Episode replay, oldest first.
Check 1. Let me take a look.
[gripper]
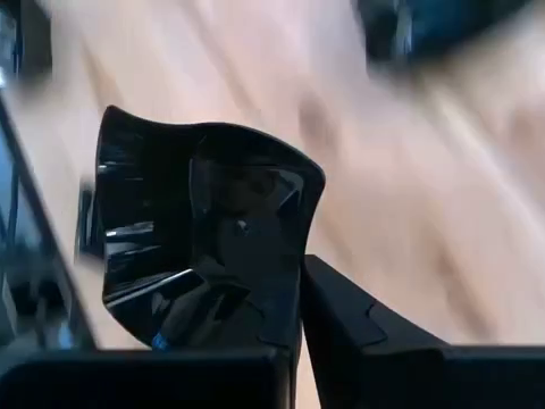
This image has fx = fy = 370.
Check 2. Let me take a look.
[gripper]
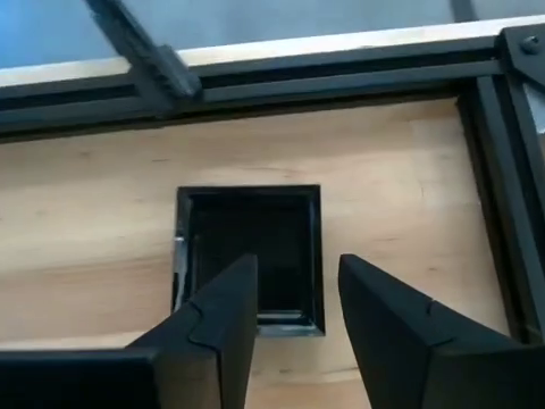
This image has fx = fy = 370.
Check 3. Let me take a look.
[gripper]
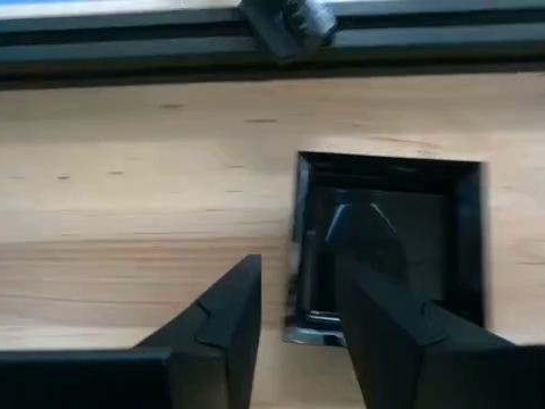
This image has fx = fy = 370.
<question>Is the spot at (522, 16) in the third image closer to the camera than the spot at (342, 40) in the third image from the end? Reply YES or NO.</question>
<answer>YES</answer>
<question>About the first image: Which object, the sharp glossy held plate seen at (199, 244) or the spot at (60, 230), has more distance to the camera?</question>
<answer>the spot at (60, 230)</answer>
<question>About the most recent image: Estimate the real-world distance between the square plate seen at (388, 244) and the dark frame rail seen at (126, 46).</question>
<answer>approx. 12.4 centimetres</answer>
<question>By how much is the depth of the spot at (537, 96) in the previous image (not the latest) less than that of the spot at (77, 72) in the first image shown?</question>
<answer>14.9 centimetres</answer>
